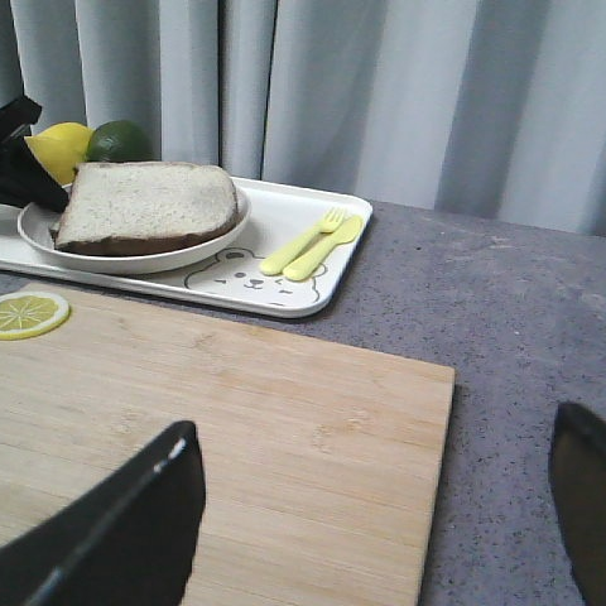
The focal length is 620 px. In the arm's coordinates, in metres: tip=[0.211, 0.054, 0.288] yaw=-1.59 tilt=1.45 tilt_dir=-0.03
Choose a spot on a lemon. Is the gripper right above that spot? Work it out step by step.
Lemon: pixel (24, 314)
Spot straight below the gripper: below the picture
Gap right in the picture ≈ -0.229 m
Gap up in the picture ≈ 0.281 m
Picture right, in the arm's axes = (cos(yaw), sin(yaw)) = (cos(-1.59), sin(-1.59)) = (-0.019, -1.000)
Picture up, in the arm's axes = (-sin(yaw), cos(yaw)) = (1.000, -0.019)
Move = gap right × picture right + gap up × picture up = -0.229 × (-0.019, -1.000) + 0.281 × (1.000, -0.019) = (0.285, 0.224) m
Goal = tip + move = (0.211, 0.054) + (0.285, 0.224) = (0.496, 0.278) m
Distance to move = √(0.285² + 0.224²) = 0.362 m
Lined up (within 0.02 m)? 0.362 ≥ 0.02, so no
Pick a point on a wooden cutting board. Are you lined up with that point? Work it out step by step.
Wooden cutting board: pixel (321, 434)
Spot straight below the gripper: below the picture
Gap right in the picture ≈ -0.022 m
Gap up in the picture ≈ 0.189 m
Picture right, in the arm's axes = (cos(yaw), sin(yaw)) = (cos(-1.59), sin(-1.59)) = (-0.019, -1.000)
Picture up, in the arm's axes = (-sin(yaw), cos(yaw)) = (1.000, -0.019)
Move = gap right × picture right + gap up × picture up = -0.022 × (-0.019, -1.000) + 0.189 × (1.000, -0.019) = (0.189, 0.018) m
Goal = tip + move = (0.211, 0.054) + (0.189, 0.018) = (0.400, 0.072) m
Distance to move = √(0.189² + 0.018²) = 0.190 m
Lined up (within 0.02 m)? 0.190 ≥ 0.02, so no
